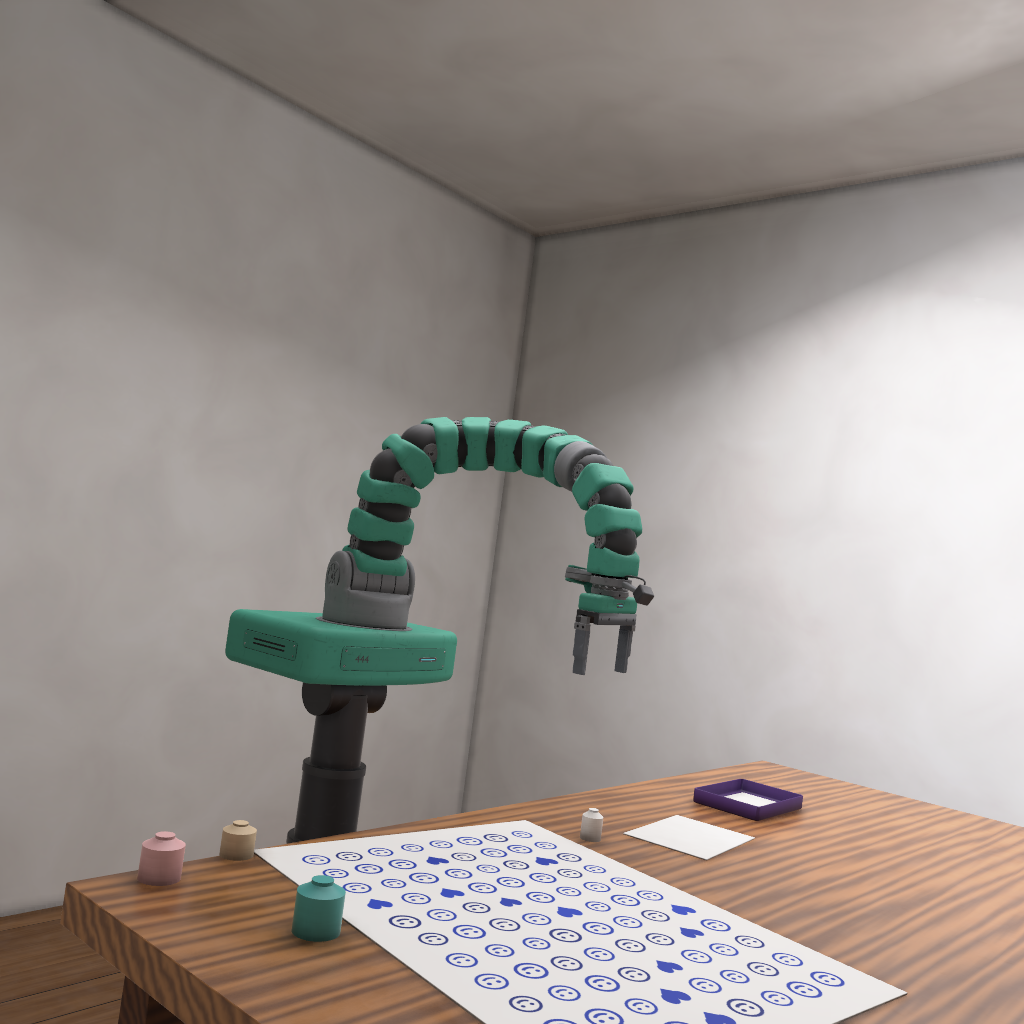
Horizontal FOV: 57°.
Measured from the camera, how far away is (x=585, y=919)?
48.26 inches

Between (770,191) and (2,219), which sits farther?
(770,191)

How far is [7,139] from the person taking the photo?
255.5 cm

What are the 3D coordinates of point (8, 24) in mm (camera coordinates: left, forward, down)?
(1361, 2538, -1318)

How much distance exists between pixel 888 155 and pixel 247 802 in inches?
120.36

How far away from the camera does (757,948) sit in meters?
1.203

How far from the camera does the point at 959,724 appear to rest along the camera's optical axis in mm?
2858

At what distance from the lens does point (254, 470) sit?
320.8 cm

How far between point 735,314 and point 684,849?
2.396 metres

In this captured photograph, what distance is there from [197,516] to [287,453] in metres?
0.406

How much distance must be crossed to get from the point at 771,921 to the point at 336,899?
629 millimetres

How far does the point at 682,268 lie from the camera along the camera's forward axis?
3707 millimetres

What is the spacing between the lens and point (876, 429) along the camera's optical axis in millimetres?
3132

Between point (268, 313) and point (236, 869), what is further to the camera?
point (268, 313)

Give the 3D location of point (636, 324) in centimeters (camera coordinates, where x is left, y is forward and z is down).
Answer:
(-50.6, 381.8, -76.2)

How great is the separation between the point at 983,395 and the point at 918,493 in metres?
0.357

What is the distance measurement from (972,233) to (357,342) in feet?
6.983

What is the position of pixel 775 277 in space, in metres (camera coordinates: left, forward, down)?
(-0.965, 3.441, -0.859)

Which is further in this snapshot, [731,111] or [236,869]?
[731,111]

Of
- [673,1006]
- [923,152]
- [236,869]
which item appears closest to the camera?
[673,1006]

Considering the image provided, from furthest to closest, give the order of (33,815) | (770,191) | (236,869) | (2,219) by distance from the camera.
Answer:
(770,191)
(33,815)
(2,219)
(236,869)

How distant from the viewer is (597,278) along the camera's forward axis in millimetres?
3978

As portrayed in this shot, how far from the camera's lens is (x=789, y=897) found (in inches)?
56.37
